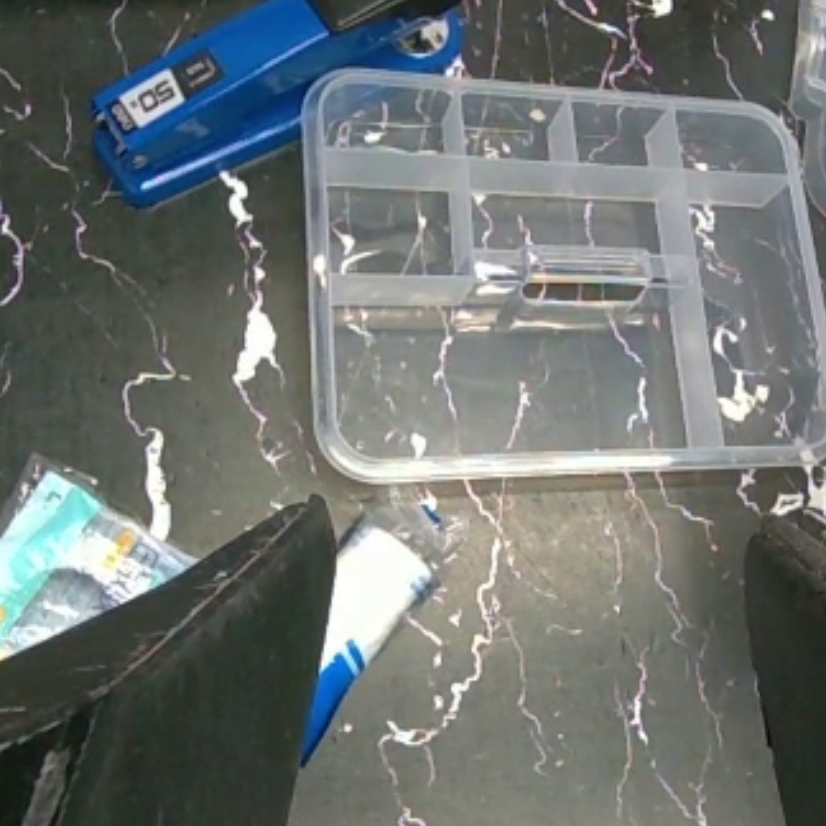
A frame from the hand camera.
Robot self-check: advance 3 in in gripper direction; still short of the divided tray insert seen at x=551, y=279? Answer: yes
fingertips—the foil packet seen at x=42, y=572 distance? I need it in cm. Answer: around 22.0 cm
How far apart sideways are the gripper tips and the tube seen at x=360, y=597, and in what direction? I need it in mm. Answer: 58 mm to the left
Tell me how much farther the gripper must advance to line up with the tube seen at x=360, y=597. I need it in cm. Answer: around 7.8 cm
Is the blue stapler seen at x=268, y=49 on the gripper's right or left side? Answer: left
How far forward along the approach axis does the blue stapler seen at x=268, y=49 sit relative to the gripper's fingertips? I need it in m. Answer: around 0.233 m
